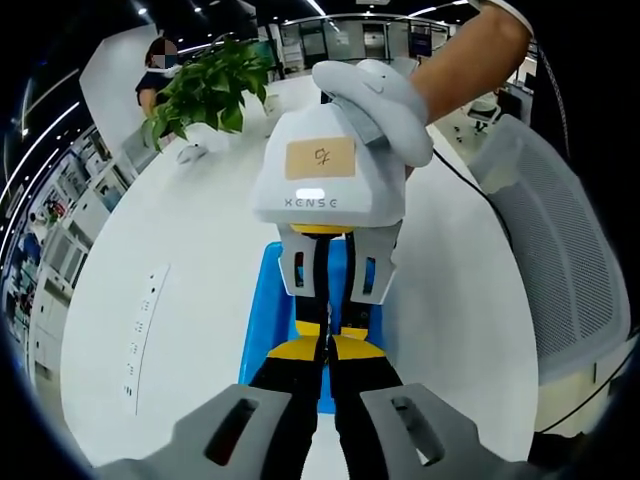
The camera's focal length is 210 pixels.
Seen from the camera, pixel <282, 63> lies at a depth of 1.261 m.
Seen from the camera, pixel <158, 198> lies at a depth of 0.464 m.
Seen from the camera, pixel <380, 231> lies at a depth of 0.134 m.
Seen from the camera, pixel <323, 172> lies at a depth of 0.071 m.
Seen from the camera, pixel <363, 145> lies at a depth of 0.071 m.
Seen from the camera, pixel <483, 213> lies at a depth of 0.279 m.
